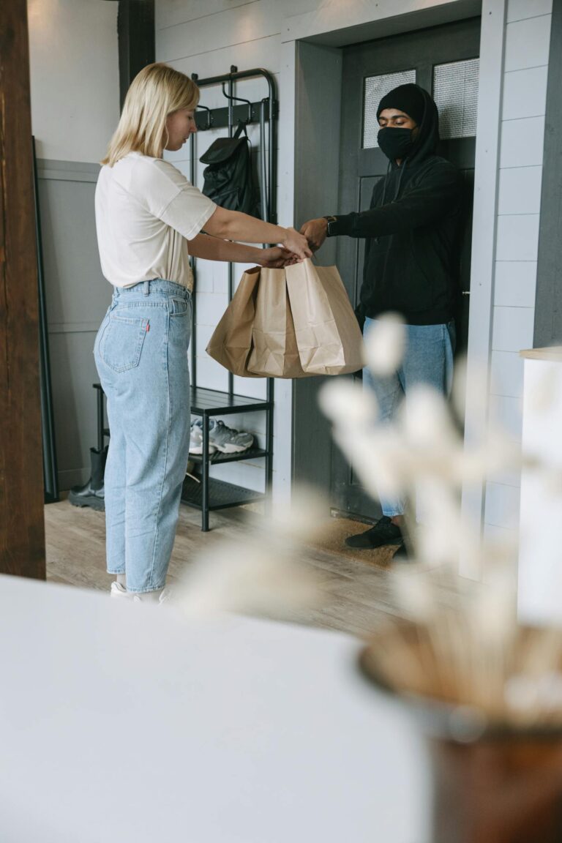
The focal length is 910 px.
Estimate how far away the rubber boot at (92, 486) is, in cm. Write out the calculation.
Opposite edges: (91, 448), (87, 508)
Actual size: about 29.7 cm
Size in the image = sqrt((91 - 87)^2 + (508 - 448)^2) = 60 px
Depth = focal length * actual size / size in the image = 910 * 29.7 / 60 = 450.4 cm
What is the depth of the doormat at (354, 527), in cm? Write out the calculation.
Opposite edges: (322, 538), (392, 558)
Actual size: about 30.5 cm
Size in the image = sqrt((392 - 322)^2 + (558 - 538)^2) = 73 px
Depth = focal length * actual size / size in the image = 910 * 30.5 / 73 = 380.2 cm
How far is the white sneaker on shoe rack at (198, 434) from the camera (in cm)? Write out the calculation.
Opposite edges: (200, 419), (200, 455)
Actual size: about 16.9 cm
Size in the image = 455 - 419 = 36 px
Depth = focal length * actual size / size in the image = 910 * 16.9 / 36 = 427.2 cm
